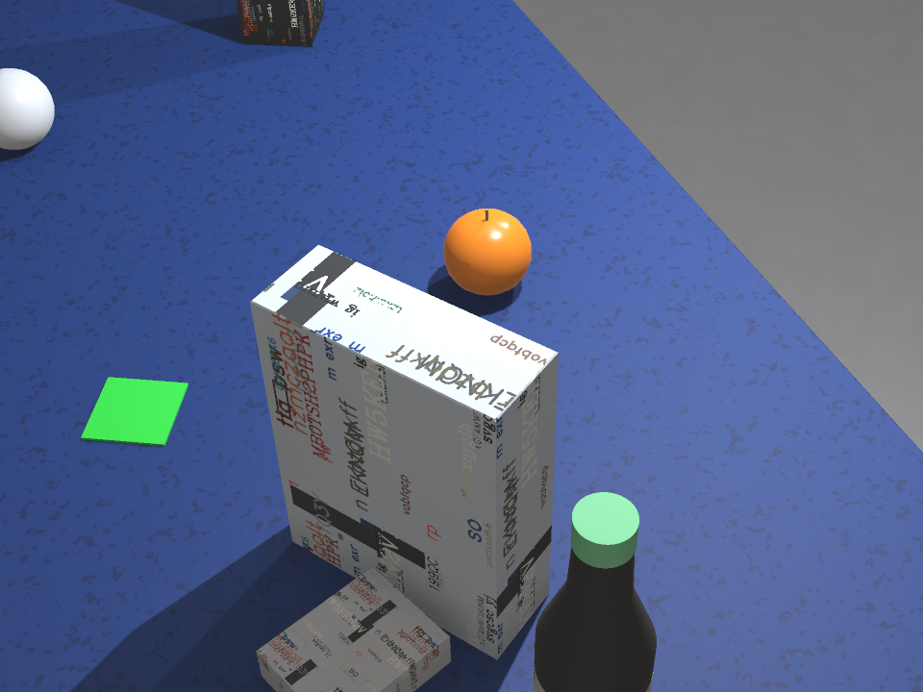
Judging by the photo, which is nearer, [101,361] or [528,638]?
[528,638]

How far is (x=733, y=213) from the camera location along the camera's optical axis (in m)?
2.336

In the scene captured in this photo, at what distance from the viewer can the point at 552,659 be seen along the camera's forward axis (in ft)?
2.093

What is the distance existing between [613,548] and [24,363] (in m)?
0.586

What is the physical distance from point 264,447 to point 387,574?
0.536ft

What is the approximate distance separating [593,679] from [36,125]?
78.6 cm

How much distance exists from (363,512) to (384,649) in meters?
0.081

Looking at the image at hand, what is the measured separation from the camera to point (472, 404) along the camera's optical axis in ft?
2.186

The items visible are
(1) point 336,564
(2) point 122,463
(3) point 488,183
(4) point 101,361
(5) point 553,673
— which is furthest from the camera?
(3) point 488,183

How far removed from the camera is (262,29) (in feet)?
4.325

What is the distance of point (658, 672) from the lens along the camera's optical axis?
2.614 ft

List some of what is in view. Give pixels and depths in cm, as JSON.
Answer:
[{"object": "bottle", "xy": [597, 608], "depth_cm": 61.1}]

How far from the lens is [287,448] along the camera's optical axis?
0.802m

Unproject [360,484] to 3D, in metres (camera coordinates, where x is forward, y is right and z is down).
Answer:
(0.776, -0.060, 0.082)

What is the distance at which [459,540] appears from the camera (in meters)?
0.747

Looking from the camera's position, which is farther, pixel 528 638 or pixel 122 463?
pixel 122 463

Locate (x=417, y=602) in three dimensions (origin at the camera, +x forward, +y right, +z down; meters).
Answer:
(0.821, -0.027, 0.159)

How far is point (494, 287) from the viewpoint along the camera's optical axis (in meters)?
1.020
